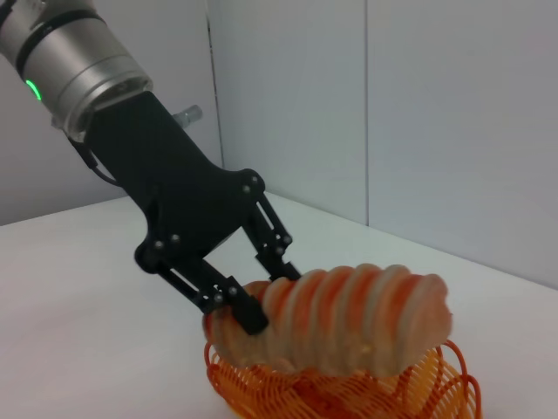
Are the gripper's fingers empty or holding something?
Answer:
holding something
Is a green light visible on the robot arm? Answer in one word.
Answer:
Yes
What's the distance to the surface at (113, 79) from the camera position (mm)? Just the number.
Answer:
280
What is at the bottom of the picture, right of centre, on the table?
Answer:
an orange wire basket
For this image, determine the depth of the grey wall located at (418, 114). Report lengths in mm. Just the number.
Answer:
607
